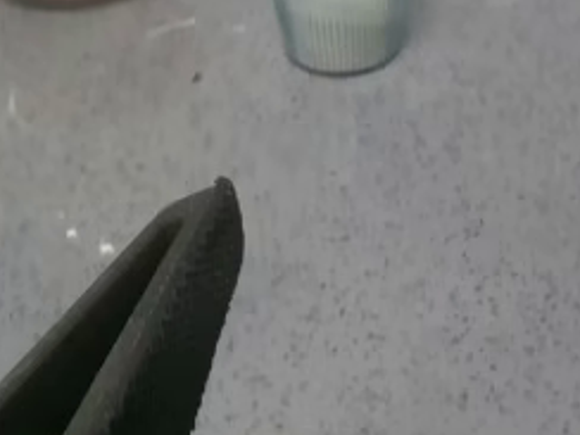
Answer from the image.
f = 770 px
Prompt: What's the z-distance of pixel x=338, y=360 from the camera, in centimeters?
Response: around 31.6 cm

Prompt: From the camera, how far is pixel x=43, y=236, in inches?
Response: around 15.3 in

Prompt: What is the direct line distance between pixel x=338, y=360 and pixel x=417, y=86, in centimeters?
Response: around 19.6 cm

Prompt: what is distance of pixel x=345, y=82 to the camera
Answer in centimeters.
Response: around 45.6 cm

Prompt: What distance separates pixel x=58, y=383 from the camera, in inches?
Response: around 3.5 in

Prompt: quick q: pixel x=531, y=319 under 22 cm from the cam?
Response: no

